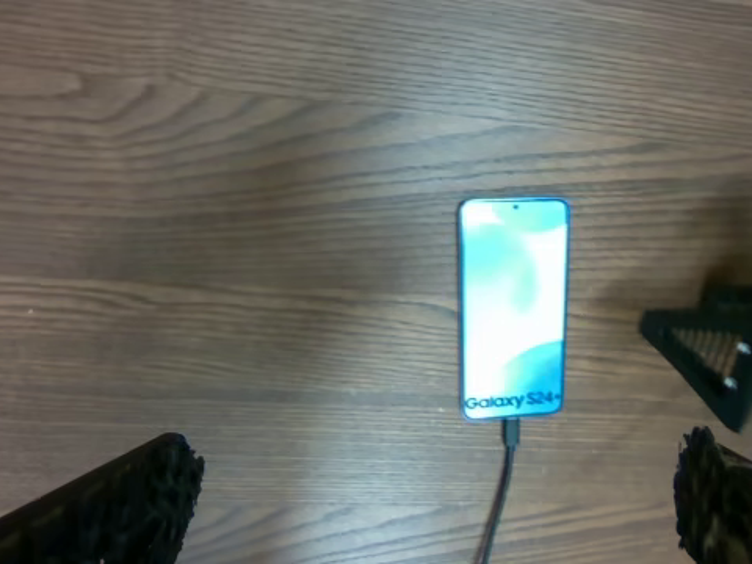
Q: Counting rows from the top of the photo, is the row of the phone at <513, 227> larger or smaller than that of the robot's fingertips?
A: smaller
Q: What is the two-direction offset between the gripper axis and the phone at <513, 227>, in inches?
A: right: 1.9 inches; down: 1.8 inches
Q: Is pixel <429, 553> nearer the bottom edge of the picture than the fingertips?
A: yes
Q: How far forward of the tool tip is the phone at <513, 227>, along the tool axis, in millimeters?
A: 253 millimeters
